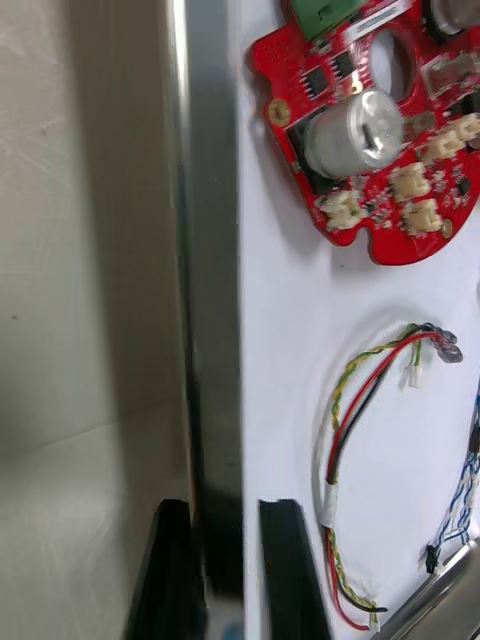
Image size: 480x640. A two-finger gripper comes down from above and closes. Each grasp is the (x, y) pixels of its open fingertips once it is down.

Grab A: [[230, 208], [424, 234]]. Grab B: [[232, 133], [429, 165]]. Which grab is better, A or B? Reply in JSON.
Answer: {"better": "B", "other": "misses"}

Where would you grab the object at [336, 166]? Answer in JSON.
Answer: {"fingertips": [[271, 149], [402, 168]]}

